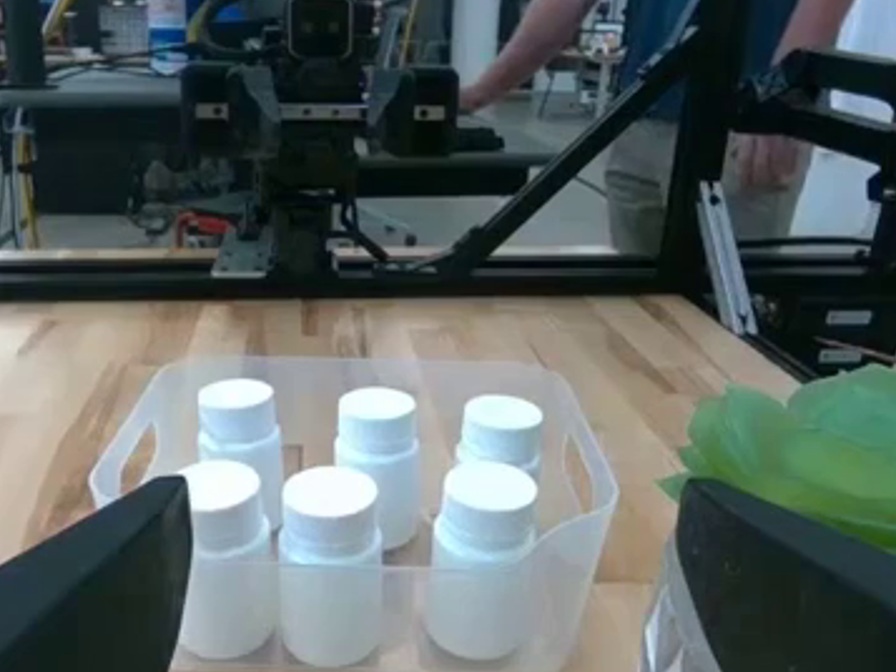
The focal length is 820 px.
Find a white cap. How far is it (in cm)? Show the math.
Location: (239, 399)
Edge pixels: (199, 411), (274, 411)
Apparent size = 274 - 199 = 75 px
Physical size ~ 3.6 cm
Depth = focal length * physical size / apparent size = 820 * 3.6 / 75 = 39.4 cm
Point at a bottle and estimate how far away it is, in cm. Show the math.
Location: (327, 500)
Edge pixels: (331, 467), (331, 665)
Apparent size = 665 - 467 = 198 px
Physical size ~ 8.5 cm
Depth = focal length * physical size / apparent size = 820 * 8.5 / 198 = 35.2 cm
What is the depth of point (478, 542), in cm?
32.9
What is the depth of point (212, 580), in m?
0.332
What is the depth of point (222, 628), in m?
0.344
